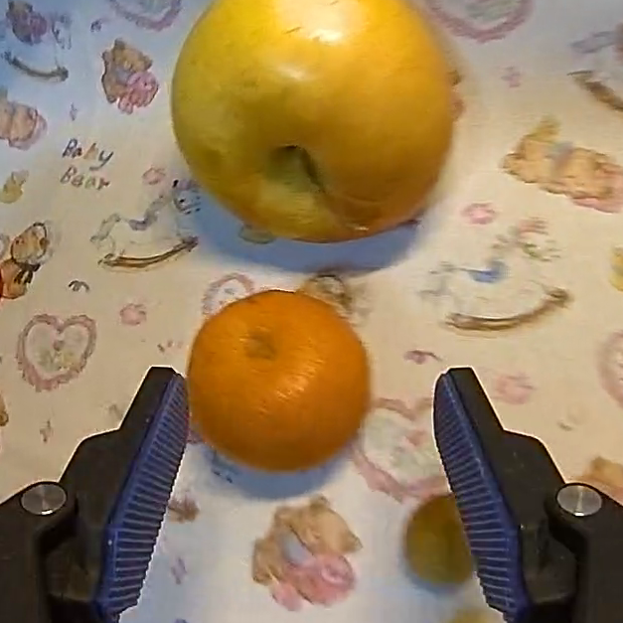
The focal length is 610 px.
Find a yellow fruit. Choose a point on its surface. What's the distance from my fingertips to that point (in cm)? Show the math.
Where the fingertips would meet: pixel (317, 392), depth ≈ 12.9 cm
Yellow fruit: pixel (314, 116), depth ≈ 15.9 cm
Ahead = object depth - fingertip depth = 15.9 - 12.9 = 3.0 cm
Right of the fingertips ≈ -0.1 cm
Down from the fingertips ≈ -6.5 cm
Distance = √(ahead² + right² + down²) = √(3.0² + (-0.1)² + (-6.5)²) = 7.2 cm
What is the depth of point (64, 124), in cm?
27.8
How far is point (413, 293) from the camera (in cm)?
19.4
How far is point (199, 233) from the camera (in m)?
0.227
